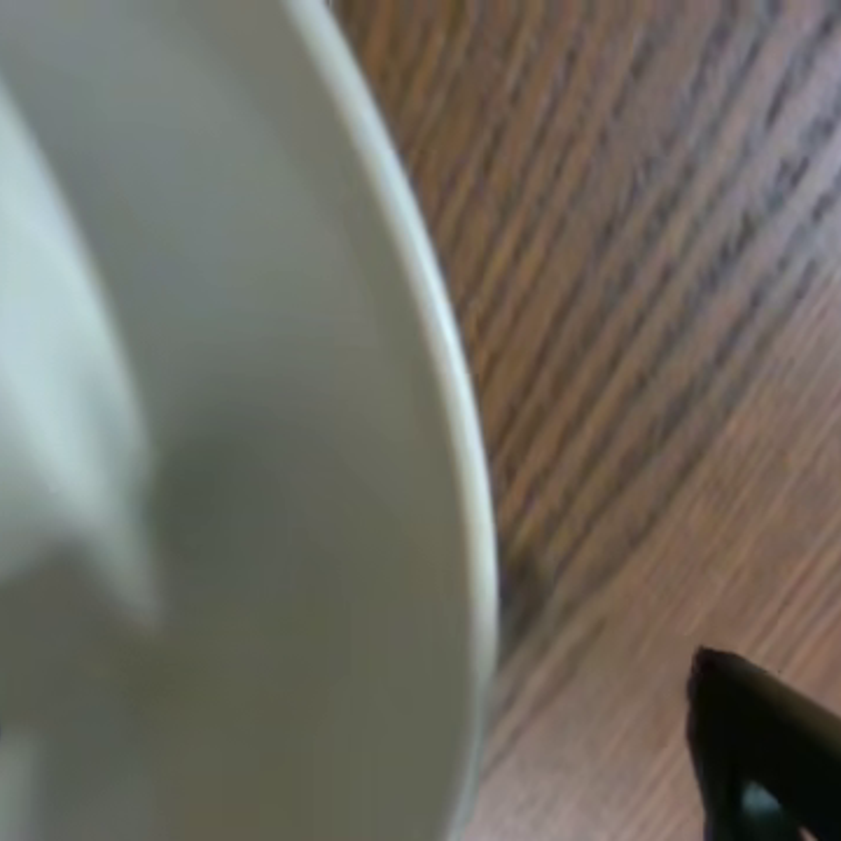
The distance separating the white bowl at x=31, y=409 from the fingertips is 5cm.
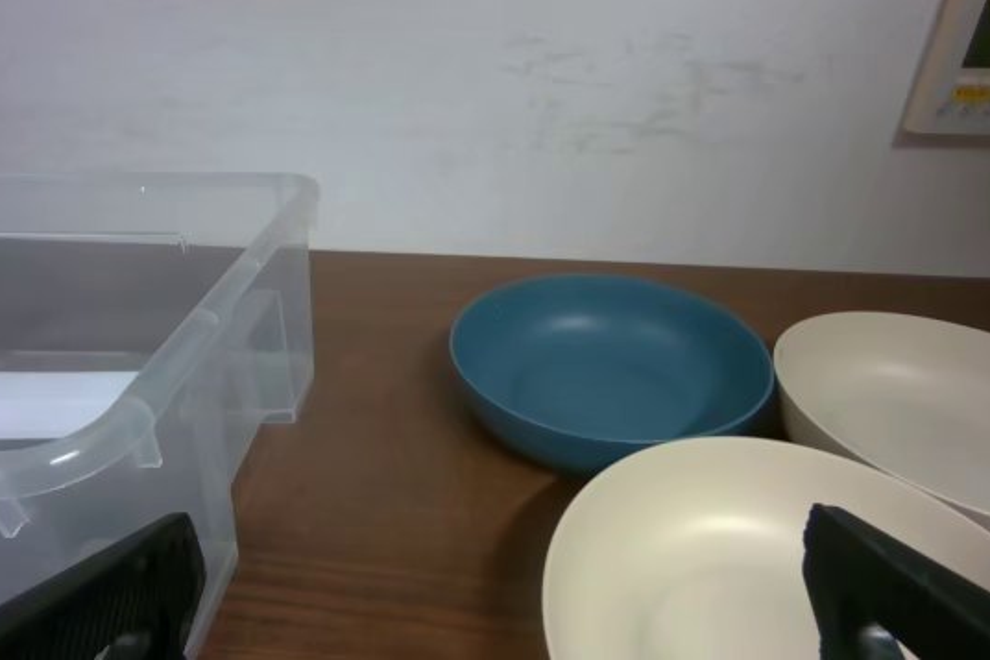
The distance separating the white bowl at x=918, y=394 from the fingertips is 44cm.
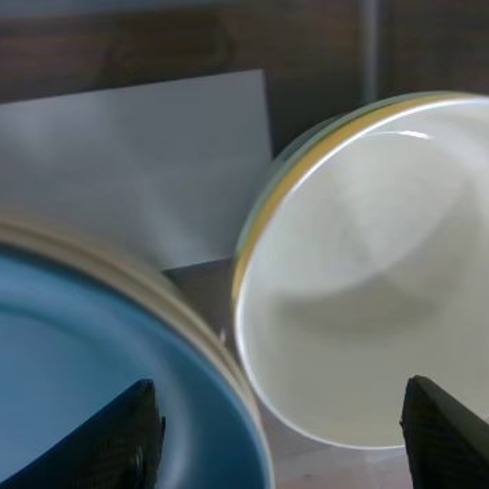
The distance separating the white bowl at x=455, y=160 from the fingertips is 11cm.
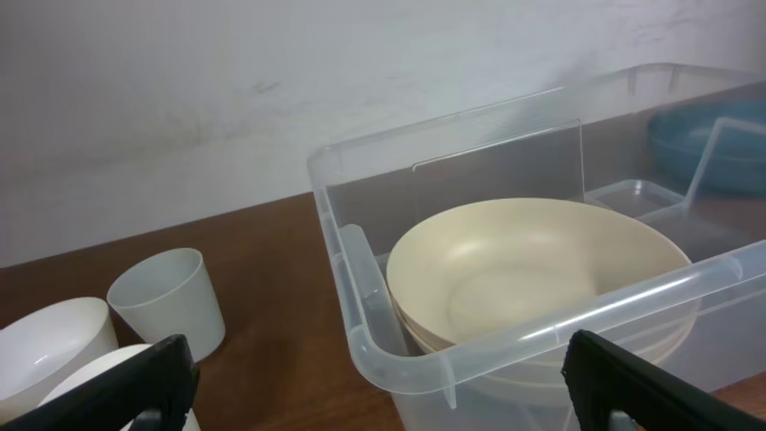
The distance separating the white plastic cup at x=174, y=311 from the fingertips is 27cm.
